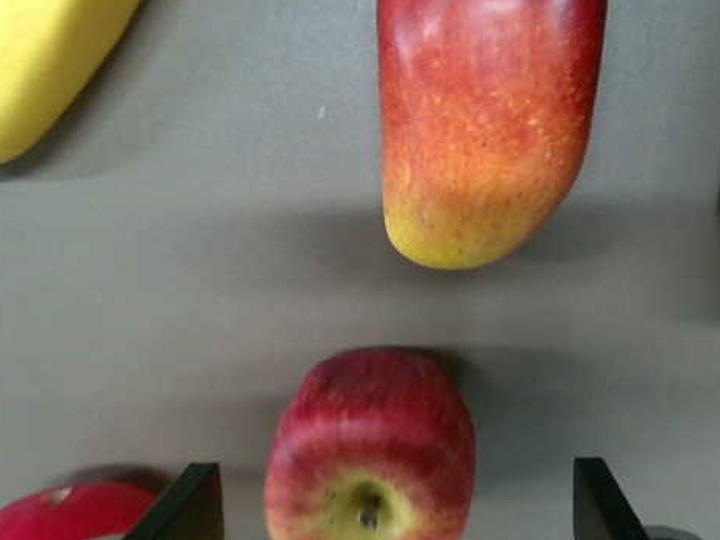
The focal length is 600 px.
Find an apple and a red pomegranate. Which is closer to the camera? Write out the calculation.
Apple: pixel (370, 471), depth ≈ 17.1 cm
Red pomegranate: pixel (34, 526), depth ≈ 19.7 cm
Depths: 17.1 < 19.7
Closer: apple
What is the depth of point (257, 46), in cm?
20.0
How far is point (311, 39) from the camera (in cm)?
19.9
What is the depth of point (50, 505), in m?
0.206
